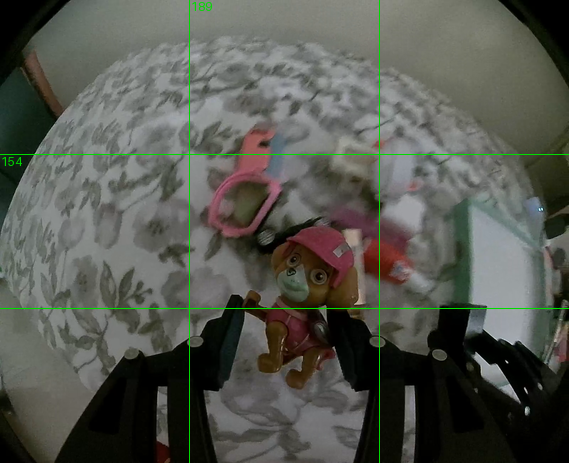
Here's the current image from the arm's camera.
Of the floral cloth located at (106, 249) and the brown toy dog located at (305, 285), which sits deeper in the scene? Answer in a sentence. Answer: The floral cloth lies farther out.
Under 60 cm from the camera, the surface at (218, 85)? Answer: Yes
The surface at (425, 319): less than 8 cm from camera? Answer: No
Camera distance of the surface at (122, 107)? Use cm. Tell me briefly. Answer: About 25.2 cm.
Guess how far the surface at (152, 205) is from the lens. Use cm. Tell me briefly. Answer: 20.0 cm from the camera.
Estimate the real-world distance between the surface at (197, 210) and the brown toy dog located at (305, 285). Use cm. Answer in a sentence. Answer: It comes to 15.1 cm.
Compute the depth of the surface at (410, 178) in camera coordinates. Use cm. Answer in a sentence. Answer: I'd say 15.0 cm.
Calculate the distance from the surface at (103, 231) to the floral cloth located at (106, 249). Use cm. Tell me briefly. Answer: Straight line: 2.5 cm.
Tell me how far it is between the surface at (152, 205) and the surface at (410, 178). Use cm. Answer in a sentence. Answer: My estimate is 24.8 cm.
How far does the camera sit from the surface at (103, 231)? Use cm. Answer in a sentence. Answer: The camera is 18.8 cm from the surface at (103, 231).
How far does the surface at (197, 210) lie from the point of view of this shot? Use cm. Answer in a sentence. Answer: The surface at (197, 210) sits about 20.1 cm away.
